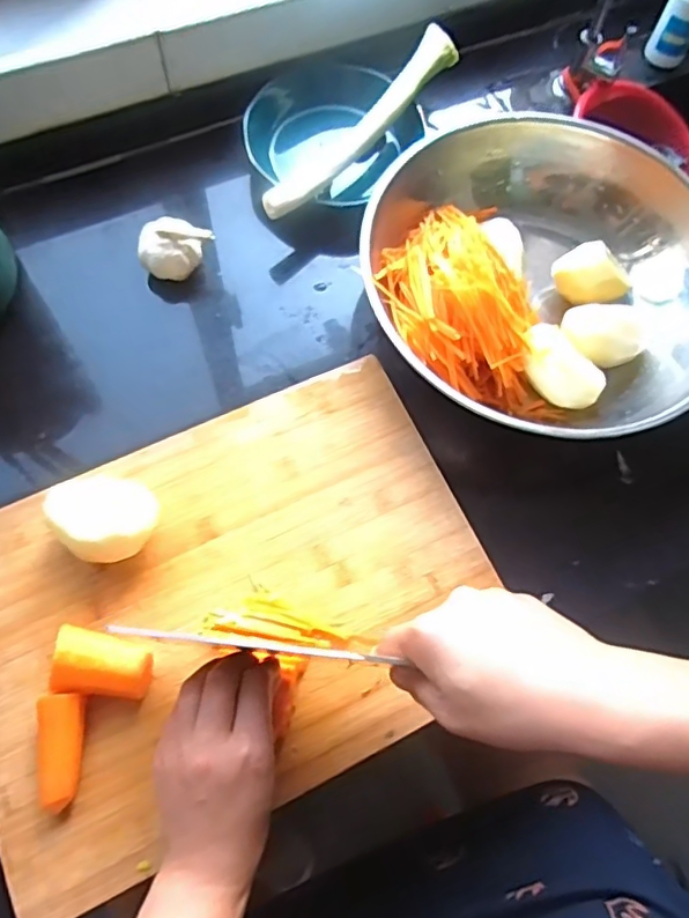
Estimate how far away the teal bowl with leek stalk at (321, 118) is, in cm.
61.9
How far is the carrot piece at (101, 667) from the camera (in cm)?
42.6
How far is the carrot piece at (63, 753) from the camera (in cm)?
41.8
